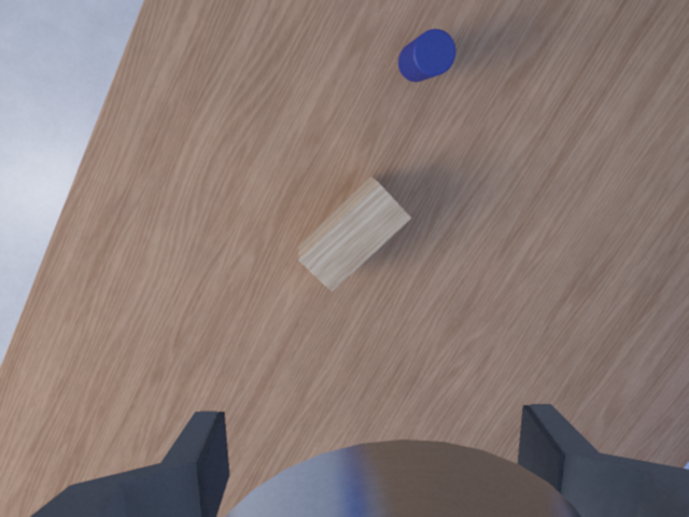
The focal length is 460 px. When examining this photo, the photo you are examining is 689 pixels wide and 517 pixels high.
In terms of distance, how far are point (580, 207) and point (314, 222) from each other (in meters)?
0.28

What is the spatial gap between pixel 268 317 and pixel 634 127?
0.42 meters

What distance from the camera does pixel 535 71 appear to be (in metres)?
0.44

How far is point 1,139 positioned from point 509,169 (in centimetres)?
126.1

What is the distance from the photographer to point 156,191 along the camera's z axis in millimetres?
443

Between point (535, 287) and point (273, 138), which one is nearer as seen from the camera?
point (273, 138)

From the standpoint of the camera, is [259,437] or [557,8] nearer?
[557,8]

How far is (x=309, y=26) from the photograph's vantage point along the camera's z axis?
1.361ft

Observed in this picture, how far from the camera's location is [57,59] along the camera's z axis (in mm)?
1125

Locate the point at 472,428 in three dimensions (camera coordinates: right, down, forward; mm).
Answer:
(153, 203, 553)

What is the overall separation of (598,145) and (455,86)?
0.531 feet

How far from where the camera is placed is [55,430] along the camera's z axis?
50.4 cm

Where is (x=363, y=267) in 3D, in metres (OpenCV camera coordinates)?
(0.020, 0.010, 0.484)

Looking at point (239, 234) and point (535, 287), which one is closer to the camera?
point (239, 234)

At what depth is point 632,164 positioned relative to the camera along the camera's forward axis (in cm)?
47.9

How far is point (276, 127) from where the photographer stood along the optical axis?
0.44 meters

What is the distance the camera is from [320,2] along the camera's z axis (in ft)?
1.35
